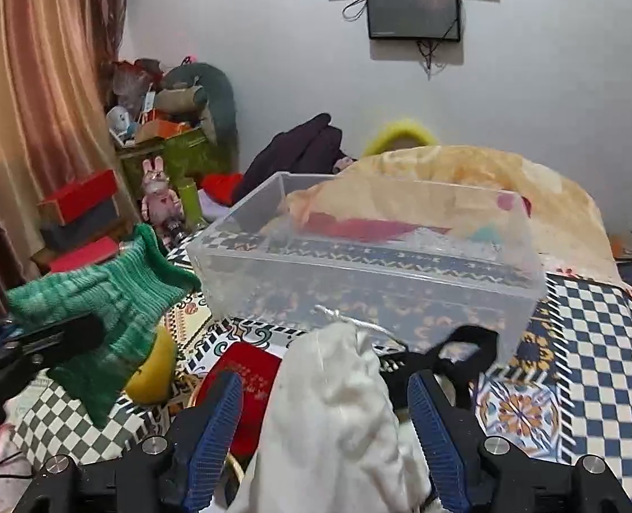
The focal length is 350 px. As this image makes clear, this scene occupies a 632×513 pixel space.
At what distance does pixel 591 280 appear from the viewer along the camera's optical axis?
0.914ft

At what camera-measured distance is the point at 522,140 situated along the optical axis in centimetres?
131.7

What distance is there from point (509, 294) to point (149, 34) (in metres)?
2.353

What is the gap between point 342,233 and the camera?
0.387 m

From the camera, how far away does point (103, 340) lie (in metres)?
0.141

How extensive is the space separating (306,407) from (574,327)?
24.8 cm

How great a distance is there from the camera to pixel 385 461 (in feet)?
0.372

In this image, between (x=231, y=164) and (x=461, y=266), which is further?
(x=231, y=164)

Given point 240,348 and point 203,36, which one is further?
point 203,36

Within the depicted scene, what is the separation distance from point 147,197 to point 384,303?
3.576 feet

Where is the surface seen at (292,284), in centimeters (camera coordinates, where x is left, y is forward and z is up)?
(1.6, 24.3, -1.9)

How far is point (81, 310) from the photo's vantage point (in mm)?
141

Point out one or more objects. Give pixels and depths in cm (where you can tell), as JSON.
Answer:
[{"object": "red pouch", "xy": [250, 399]}, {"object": "bin", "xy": [373, 269], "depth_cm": 21.1}, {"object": "white cloth pouch", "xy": [327, 455], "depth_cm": 11.6}, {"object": "black strap", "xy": [463, 354], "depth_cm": 15.1}, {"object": "rumpled yellow blanket", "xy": [474, 173], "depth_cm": 75.7}, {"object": "patterned bedspread", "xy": [598, 348], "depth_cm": 21.0}]

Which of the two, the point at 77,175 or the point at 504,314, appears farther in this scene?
the point at 77,175

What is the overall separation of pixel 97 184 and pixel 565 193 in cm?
139.9

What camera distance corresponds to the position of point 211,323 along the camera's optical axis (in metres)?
0.299

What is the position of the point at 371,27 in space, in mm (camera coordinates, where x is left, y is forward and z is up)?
(-229, 1259, 997)

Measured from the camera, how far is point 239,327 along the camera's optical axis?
0.290m
